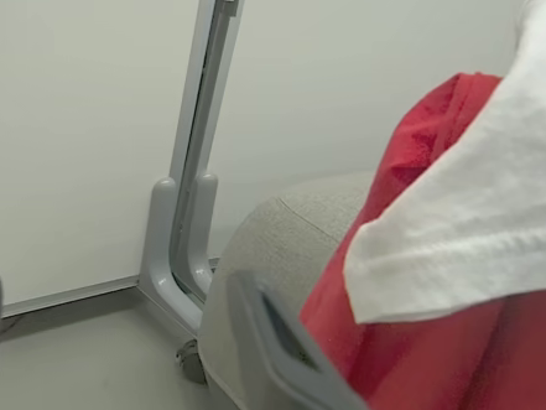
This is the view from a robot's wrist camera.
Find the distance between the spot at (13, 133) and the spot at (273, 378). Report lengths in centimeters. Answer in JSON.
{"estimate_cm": 67.0}

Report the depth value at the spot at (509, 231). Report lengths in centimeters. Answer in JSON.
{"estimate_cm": 17.0}

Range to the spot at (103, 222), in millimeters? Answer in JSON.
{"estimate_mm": 822}

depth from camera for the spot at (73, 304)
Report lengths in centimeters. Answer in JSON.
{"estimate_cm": 92.6}

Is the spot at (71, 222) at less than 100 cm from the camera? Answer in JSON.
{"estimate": true}

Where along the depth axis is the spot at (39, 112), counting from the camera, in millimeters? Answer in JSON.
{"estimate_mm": 682}

